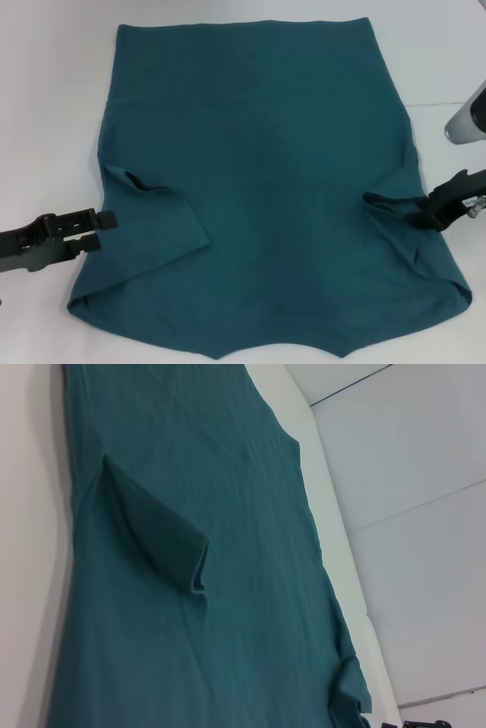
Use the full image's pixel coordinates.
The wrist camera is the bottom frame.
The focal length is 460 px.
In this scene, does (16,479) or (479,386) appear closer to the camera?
(16,479)

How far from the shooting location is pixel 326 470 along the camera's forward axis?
109.1 centimetres

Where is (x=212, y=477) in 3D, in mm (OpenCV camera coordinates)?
(-25, -73, 471)

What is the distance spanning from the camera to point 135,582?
0.290 m

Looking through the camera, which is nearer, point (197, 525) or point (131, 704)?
point (131, 704)

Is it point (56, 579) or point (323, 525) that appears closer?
point (56, 579)

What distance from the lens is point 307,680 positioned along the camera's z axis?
0.497 meters

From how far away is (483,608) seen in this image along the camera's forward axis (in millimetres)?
828

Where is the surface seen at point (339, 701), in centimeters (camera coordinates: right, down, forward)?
(11.6, 17.5, 53.3)

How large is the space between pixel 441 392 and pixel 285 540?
0.664 m

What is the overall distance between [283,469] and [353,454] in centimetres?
43.9

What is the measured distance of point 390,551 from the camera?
963 millimetres

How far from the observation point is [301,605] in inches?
22.33

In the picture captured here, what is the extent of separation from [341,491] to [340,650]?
537mm

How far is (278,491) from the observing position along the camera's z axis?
2.168ft

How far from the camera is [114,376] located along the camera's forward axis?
37.1 centimetres

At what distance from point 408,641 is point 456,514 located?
266 millimetres
